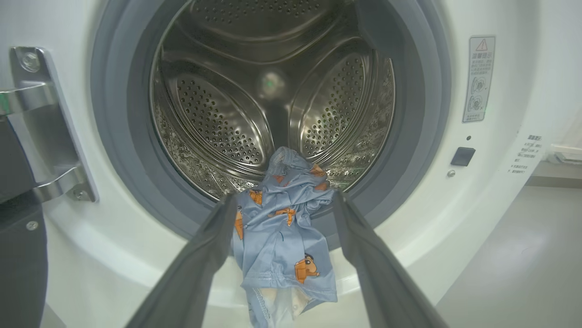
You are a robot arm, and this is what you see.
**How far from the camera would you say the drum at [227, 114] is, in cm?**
Depth: 54.6cm.

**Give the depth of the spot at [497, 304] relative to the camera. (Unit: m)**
About 0.609m from the camera.

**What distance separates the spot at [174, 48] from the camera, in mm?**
Around 460mm.

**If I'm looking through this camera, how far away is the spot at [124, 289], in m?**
It's roughly 0.286m from the lens.

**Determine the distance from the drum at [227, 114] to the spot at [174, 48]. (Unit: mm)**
171mm or so.

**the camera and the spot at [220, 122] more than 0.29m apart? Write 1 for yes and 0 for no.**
1

